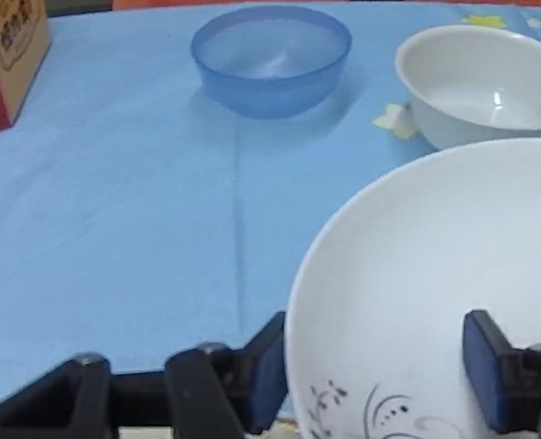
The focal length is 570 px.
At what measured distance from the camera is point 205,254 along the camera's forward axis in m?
0.280

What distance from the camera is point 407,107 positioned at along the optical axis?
359 mm

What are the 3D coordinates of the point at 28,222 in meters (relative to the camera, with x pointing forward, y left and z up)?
(0.301, 0.137, -0.003)

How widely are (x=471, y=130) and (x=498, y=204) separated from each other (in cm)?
11.3

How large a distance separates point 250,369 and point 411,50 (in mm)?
266

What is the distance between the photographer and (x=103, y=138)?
1.147 ft

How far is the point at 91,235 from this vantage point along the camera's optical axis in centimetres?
29.2

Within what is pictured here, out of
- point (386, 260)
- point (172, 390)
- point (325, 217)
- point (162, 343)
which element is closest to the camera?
point (172, 390)

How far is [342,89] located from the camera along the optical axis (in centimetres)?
37.6

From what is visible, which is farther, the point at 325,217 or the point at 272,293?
the point at 325,217

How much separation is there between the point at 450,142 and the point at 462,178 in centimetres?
13.4

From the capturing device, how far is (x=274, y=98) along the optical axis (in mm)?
322

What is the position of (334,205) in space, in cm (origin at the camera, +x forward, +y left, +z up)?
(29.9, -3.4, 0.7)

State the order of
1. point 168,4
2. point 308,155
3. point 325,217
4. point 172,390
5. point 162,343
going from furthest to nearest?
point 168,4 > point 308,155 > point 325,217 > point 162,343 > point 172,390

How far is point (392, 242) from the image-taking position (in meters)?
0.165

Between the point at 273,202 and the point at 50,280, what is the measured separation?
0.408 ft

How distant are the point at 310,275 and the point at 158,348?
123mm

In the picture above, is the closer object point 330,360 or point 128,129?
point 330,360

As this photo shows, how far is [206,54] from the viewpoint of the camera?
1.169ft

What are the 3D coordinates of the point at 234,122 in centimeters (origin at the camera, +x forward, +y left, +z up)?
(35.4, 2.3, 6.0)

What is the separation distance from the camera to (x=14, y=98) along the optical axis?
371 mm

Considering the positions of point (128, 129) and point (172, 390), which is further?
point (128, 129)

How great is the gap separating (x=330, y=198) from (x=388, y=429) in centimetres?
17.8
